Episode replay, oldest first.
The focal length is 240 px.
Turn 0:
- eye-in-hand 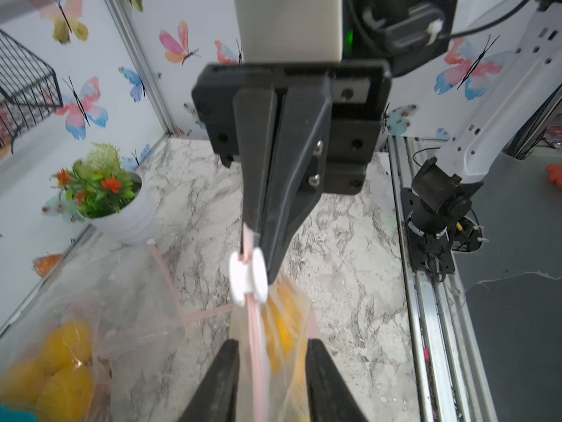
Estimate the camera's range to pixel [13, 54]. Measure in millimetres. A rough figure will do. 402
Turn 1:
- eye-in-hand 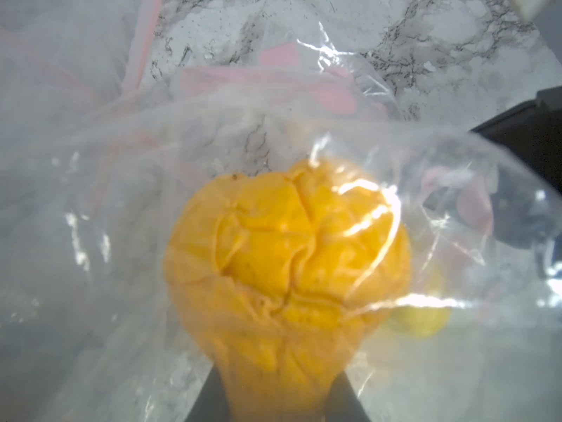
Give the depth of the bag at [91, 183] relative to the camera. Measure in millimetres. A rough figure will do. 139
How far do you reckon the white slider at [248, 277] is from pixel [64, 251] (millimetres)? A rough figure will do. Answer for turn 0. 666
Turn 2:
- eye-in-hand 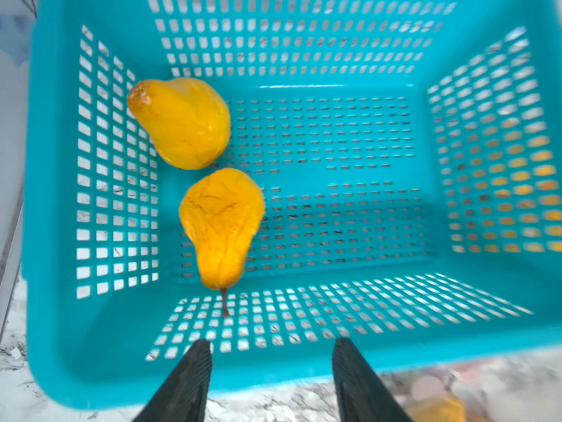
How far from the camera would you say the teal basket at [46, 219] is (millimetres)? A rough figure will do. 115
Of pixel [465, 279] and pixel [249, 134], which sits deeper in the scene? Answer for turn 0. pixel [465, 279]
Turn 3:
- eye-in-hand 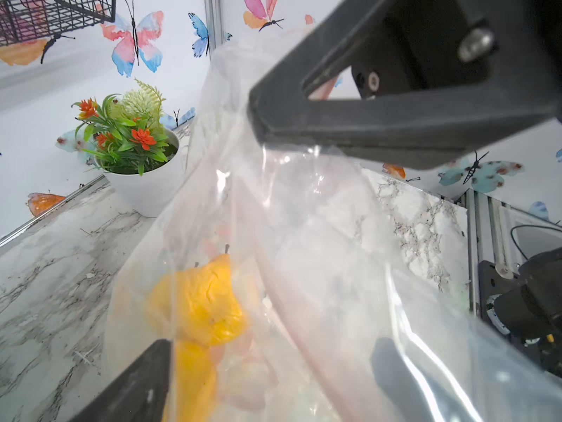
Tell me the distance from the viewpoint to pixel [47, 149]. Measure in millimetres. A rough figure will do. 391
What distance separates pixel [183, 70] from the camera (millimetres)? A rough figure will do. 580
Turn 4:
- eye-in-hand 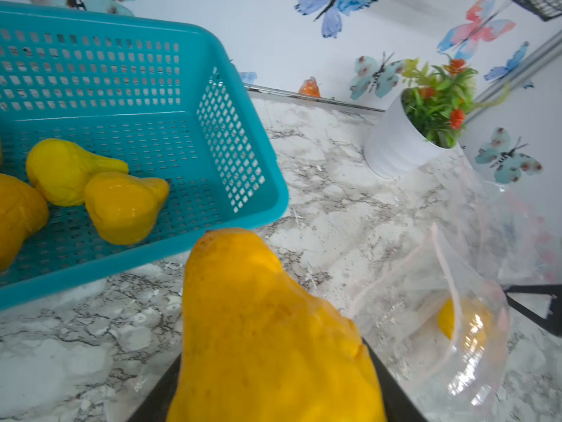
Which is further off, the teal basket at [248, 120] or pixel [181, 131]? pixel [181, 131]
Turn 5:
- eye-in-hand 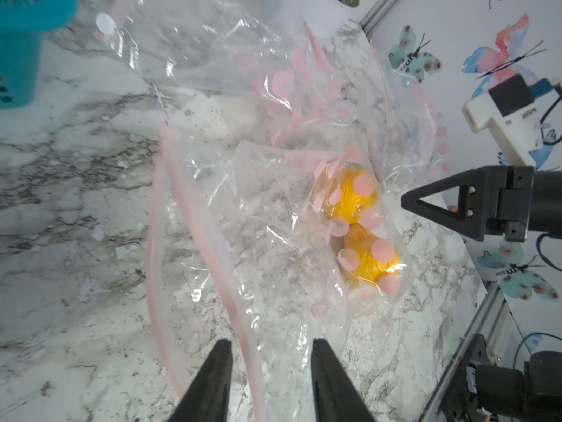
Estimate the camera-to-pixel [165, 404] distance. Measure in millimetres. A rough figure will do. 179
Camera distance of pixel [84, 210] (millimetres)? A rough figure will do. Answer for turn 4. 259
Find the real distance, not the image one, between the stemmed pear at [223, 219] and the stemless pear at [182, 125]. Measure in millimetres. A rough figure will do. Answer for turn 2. 73
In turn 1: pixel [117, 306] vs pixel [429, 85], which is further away pixel [429, 85]
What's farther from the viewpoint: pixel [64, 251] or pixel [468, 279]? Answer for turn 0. pixel [64, 251]
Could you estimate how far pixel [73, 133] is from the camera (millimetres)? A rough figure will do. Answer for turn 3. 418
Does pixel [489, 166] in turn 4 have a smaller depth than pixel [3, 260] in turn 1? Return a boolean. false
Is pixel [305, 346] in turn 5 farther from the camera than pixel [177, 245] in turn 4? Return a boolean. true
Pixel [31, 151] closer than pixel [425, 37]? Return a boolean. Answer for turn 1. true
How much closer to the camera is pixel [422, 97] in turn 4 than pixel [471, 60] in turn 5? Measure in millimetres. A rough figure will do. 162
